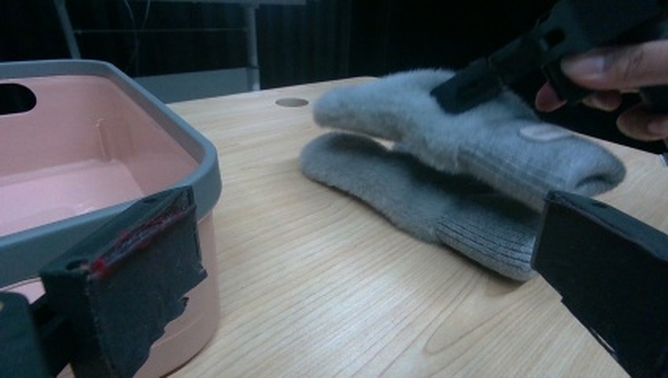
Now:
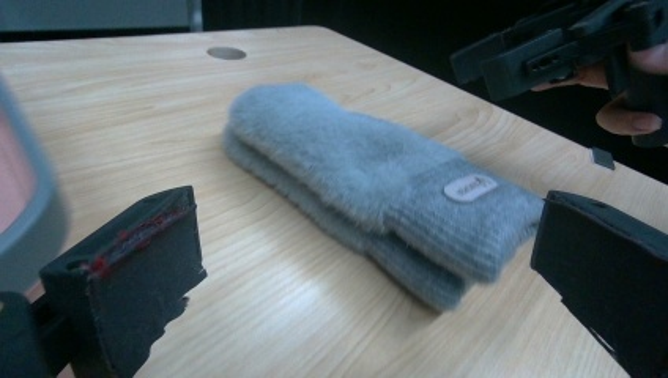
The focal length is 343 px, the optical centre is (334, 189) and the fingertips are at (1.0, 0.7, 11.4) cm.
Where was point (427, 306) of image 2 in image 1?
[506, 278]
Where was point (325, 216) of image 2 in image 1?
[396, 210]
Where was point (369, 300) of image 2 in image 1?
[445, 280]
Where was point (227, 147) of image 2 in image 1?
[305, 166]
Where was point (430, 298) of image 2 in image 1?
[507, 271]
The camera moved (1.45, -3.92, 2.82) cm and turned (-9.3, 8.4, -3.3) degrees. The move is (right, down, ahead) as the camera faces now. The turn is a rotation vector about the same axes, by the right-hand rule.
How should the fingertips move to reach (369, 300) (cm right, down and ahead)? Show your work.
Match in image 1: (445, 280)
Lens distortion: small
Without the rotation = (445, 280) rotated by (9.3, -8.4, 3.3) degrees = (386, 225)
Parallax in y = 225 − 300 = -75 px
Pixels from centre = 225 − 189 = 36 px
Depth = (focal length × move down − pixels from centre × move ahead) / parallax = (343 × (-3.92) − 36 × 2.82) / (-75) = (-1344.56 − 101.52) / (-75) = -1446.08 / (-75) = 19.3 cm
Right of the camera = (x − centre x) × depth / focal length = (369 − 334) × 19.3 / 343 = 2.0 cm
Down from the camera = (y − centre y) × depth / focal length = (300 − 189) × 19.3 / 343 = 6.2 cm
From the fingertips = (right, down, depth) − fingertips = (2.0, 6.2, 19.3) − (1.0, 0.7, 11.4) = (1.0, 5.5, 7.9) cm
Is that point where the fingertips would close? no
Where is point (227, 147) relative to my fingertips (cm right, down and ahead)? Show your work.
Match in image 1: (305, 166)
Lens distortion: small
Without the rotation = (305, 166) rotated by (9.3, -8.4, 3.3) degrees = (255, 104)
Parallax in y = 104 − 147 = -43 px
Pixels from centre = 104 − 189 = -85 px
Depth = (focal length × move down − pixels from centre × move ahead) / parallax = (343 × (-3.92) − (-85) × 2.82) / (-43) = (-1344.56 − (-239.7)) / (-43) = -1104.86 / (-43) = 25.7 cm
Right of the camera = (x − centre x) × depth / focal length = (227 − 334) × 25.7 / 343 = -8.0 cm
Down from the camera = (y − centre y) × depth / focal length = (147 − 189) × 25.7 / 343 = -3.1 cm
From the fingertips = (right, down, depth) − fingertips = (-8.0, -3.1, 25.7) − (1.0, 0.7, 11.4) = (-9.0, -3.8, 14.3) cm
Is that point where the fingertips would close? no
